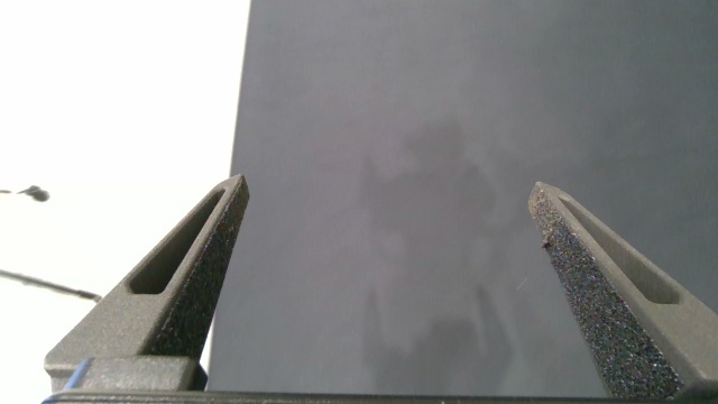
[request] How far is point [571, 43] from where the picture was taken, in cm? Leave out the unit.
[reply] 39.5
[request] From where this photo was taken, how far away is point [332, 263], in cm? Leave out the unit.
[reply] 38.4
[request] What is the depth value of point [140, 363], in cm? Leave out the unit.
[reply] 6.1
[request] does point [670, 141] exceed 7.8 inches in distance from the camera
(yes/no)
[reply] Yes.
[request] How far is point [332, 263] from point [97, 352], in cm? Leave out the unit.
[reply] 32.3
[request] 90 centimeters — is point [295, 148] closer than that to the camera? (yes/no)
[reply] Yes.
